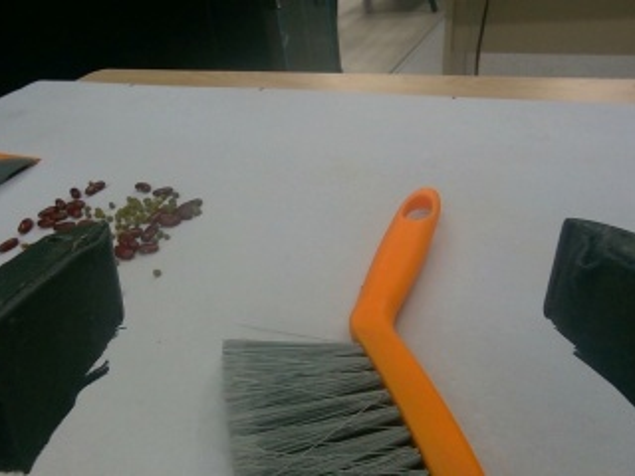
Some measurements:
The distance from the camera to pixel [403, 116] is 37 cm.
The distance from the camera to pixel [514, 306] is 20 cm.
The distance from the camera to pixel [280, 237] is 26 cm.
